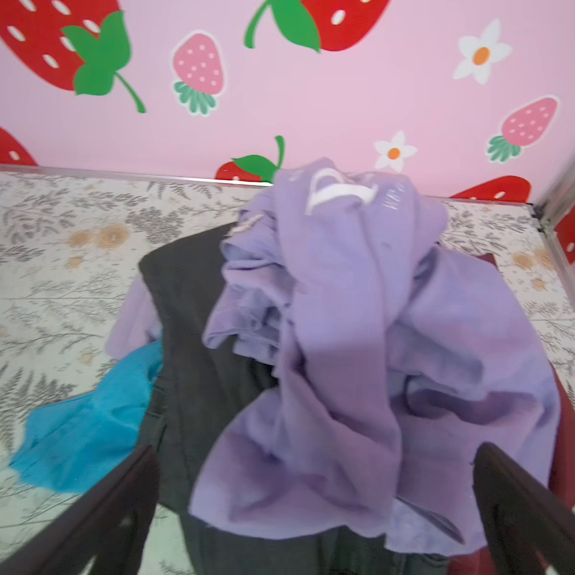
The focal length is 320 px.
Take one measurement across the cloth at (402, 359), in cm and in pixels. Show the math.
Real size: about 25.0 cm
Edges: (203, 339), (553, 375)
Size in pixels = sqrt((553 - 203)^2 + (375 - 339)^2) = 352 px
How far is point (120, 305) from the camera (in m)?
0.388
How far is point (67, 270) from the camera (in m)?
0.409
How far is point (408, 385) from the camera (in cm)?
22.1
